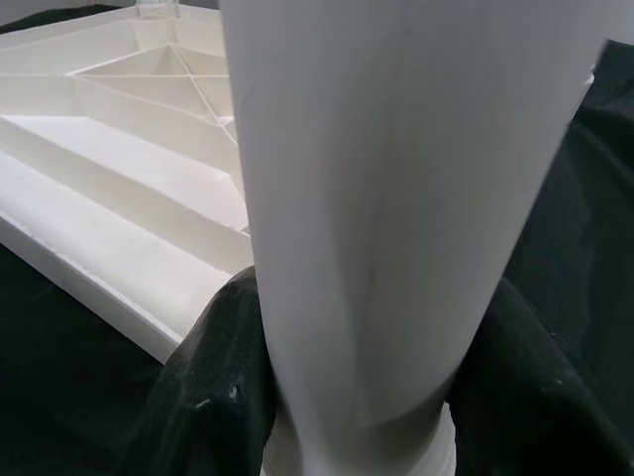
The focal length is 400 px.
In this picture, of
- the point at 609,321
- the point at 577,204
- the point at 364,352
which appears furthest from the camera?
the point at 577,204

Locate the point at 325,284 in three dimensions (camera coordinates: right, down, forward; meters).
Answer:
(0.001, 0.007, 0.052)

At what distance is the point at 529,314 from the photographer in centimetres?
6.1

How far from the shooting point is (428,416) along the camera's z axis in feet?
0.213

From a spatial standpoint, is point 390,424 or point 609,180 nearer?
point 390,424

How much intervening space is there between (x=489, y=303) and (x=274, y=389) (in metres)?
0.037

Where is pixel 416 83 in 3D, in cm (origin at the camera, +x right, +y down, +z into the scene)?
(1.2, -1.8, 4.7)

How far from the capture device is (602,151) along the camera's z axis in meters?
0.274

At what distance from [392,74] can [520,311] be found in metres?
0.041

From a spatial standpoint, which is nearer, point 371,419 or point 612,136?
point 371,419

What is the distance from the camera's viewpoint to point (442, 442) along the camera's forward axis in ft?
0.242

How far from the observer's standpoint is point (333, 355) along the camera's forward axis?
57 mm

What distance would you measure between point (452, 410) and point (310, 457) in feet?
0.085

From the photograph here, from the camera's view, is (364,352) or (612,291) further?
(612,291)

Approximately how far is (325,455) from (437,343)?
3.0cm

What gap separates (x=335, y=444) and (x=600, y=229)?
0.212 meters

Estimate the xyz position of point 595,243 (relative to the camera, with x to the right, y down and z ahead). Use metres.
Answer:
(0.144, 0.006, 0.204)

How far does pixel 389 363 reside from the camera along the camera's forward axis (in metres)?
0.056

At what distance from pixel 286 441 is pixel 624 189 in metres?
0.259

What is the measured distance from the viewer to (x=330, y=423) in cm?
6.4

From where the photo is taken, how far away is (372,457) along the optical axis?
0.067 metres

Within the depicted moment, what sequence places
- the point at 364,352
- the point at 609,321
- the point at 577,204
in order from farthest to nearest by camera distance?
the point at 577,204
the point at 609,321
the point at 364,352

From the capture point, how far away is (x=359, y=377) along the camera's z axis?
5.8 centimetres
